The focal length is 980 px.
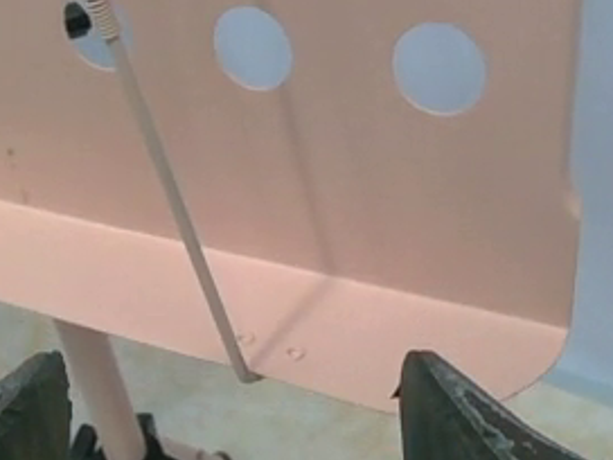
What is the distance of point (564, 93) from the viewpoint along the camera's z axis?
0.610 ft

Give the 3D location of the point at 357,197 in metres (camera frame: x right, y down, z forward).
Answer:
(0.011, -0.007, 0.220)

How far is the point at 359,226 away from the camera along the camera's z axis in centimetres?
22.4

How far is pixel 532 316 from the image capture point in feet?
0.72

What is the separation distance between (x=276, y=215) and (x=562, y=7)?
8.6 centimetres

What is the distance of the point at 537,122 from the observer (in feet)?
0.63

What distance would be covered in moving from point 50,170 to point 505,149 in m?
0.13

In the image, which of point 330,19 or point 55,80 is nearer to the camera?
point 330,19

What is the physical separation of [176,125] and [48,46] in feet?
0.13

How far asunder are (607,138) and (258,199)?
0.51m

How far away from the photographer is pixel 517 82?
18.9 centimetres

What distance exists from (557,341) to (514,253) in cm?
2.2

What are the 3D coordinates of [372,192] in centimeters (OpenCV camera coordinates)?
(1.4, -0.8, 21.8)

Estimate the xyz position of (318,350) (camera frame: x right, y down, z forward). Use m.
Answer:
(0.002, 0.027, 0.221)

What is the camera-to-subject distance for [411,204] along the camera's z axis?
0.703ft

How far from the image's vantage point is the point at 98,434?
1.383ft

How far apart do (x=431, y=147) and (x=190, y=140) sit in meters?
0.06

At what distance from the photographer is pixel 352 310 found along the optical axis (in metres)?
0.23

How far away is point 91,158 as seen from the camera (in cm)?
25.5
